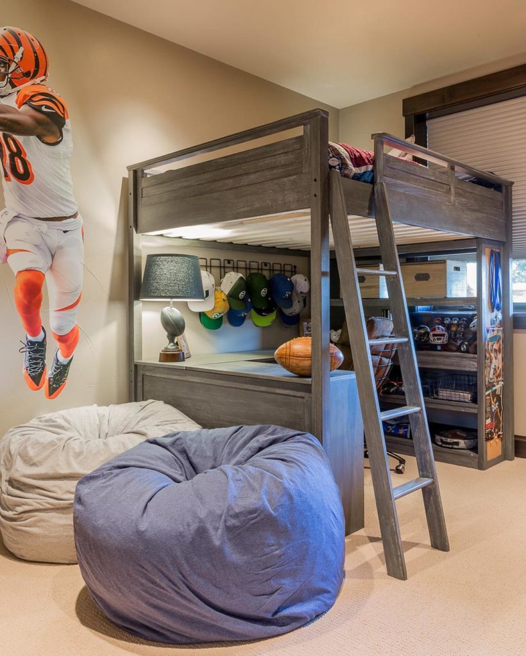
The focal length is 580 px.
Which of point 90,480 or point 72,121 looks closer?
point 90,480

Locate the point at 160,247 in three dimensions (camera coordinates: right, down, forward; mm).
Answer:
(-658, -518, 3701)

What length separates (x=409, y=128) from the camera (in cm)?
454

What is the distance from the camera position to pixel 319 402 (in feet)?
8.32

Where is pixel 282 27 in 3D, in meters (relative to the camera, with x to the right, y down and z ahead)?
(0.12, -1.87, 3.58)

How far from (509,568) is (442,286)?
199cm

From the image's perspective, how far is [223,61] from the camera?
404 centimetres

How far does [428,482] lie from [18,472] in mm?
1796

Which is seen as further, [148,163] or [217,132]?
[217,132]

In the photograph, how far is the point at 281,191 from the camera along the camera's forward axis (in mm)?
2633

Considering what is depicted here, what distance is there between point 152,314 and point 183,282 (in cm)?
53

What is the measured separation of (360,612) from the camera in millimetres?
2021

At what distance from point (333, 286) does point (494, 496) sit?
227 centimetres

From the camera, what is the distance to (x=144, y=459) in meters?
2.29

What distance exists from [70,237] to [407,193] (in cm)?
185

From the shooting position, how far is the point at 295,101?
4.64 metres

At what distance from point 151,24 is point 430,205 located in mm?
2012

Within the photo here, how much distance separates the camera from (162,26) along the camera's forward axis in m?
3.53

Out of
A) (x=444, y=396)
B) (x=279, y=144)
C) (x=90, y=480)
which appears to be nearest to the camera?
(x=90, y=480)

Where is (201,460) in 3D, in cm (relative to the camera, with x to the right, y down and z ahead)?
(-27, 58, 250)

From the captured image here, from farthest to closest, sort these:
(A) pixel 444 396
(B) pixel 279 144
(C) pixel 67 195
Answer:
1. (A) pixel 444 396
2. (C) pixel 67 195
3. (B) pixel 279 144

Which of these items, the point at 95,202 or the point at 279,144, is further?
the point at 95,202

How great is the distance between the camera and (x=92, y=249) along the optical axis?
133 inches
